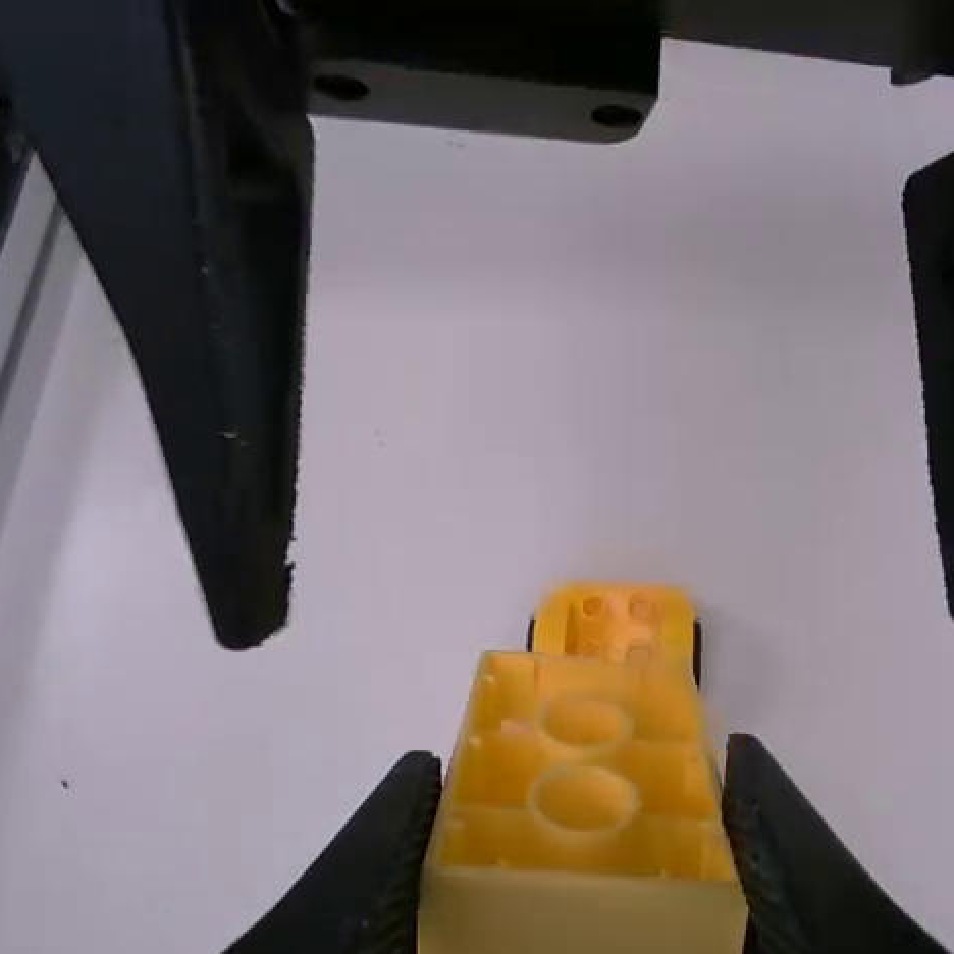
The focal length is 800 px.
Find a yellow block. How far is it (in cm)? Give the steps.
Position in the image: (586, 818)
Edge pixels: (439, 815), (718, 815)
Apparent span = 718 − 439 = 279 px
Physical span ≈ 2.9 cm
Depth = focal length × physical span / apparent span = 800 × 2.9 / 279 = 8.3 cm
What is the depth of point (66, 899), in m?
0.301
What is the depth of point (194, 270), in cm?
7.0
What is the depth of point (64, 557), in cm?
34.0
